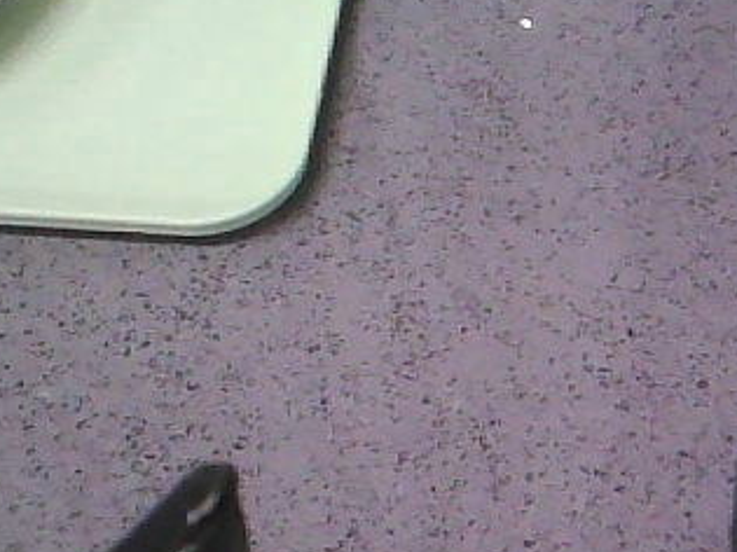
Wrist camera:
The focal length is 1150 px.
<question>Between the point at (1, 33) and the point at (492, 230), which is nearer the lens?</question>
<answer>point at (492, 230)</answer>
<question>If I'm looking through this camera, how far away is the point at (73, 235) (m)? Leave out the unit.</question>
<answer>0.387</answer>
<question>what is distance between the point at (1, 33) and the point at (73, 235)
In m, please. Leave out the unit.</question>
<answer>0.104</answer>
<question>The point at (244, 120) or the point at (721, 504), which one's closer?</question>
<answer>point at (721, 504)</answer>
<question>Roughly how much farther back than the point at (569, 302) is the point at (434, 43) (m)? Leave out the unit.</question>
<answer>0.072</answer>
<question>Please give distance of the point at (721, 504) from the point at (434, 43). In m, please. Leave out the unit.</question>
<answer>0.203</answer>
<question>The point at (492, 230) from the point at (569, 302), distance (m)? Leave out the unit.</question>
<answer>0.037</answer>
